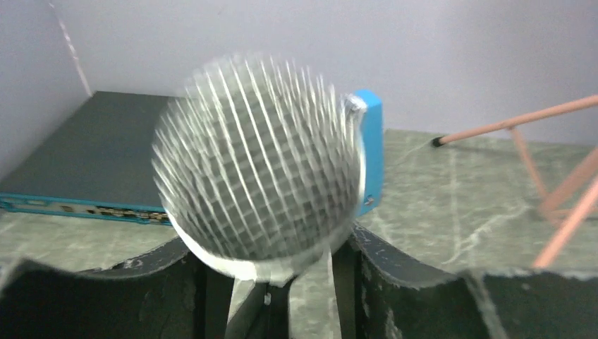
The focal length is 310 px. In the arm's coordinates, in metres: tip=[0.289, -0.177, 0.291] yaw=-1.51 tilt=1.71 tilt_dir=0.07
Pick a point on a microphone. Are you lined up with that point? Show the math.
Microphone: at (258, 162)
Spot straight below the gripper: (285, 207)
Offset right in the picture ≈ -0.011 m
Offset up in the picture ≈ -0.021 m, ignoring height (the point only appears above the landing spot because of the viewpoint)
Picture right, in the arm's axes = (cos(yaw), sin(yaw)) = (cos(-1.51), sin(-1.51)) = (0.061, -0.998)
Picture up, in the arm's axes = (-sin(yaw), cos(yaw)) = (0.998, 0.061)
Move = offset right × picture right + offset up × picture up = -0.011 × (0.061, -0.998) + (-0.021) × (0.998, 0.061) = (-0.022, 0.010) m
New position = tip + move = (0.289, -0.177) + (-0.022, 0.010) = (0.267, -0.167) m
Distance to move = √((-0.022)² + 0.010²) = 0.024 m
Lined up (within 0.02 m)? 0.024 ≥ 0.02, so no
